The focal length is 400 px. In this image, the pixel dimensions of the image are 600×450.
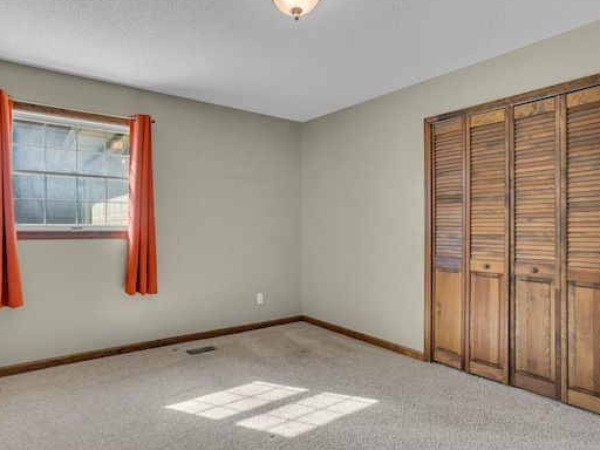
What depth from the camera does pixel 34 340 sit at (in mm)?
3150

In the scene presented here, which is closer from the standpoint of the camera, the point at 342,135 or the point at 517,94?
the point at 517,94

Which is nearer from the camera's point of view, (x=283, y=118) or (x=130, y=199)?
(x=130, y=199)

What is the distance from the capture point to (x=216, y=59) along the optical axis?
310cm

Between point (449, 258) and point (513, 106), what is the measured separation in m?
1.29

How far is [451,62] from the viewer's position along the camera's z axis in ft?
10.8

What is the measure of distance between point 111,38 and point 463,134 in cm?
283

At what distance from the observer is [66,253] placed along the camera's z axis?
3307 millimetres

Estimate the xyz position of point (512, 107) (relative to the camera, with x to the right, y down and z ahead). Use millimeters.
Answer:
(1587, -886, 3104)

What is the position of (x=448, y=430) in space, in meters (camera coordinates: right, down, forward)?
(0.87, 1.21, 2.41)

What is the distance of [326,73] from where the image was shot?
3.45 metres

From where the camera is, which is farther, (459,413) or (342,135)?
(342,135)

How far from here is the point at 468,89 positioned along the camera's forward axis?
11.1ft

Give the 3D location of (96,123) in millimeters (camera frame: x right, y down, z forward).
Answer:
(-1856, -925, 3480)

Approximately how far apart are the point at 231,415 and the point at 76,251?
2.01 meters

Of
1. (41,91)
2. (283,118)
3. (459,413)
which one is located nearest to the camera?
(459,413)

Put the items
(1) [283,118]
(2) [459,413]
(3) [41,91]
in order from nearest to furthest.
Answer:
(2) [459,413], (3) [41,91], (1) [283,118]

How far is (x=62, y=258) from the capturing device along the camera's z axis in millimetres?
3288

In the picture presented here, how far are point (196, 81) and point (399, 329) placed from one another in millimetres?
3022

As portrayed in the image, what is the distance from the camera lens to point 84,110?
3408mm

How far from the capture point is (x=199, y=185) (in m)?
4.17

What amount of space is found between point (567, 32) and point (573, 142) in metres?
0.75

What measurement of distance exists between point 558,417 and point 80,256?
12.3 feet
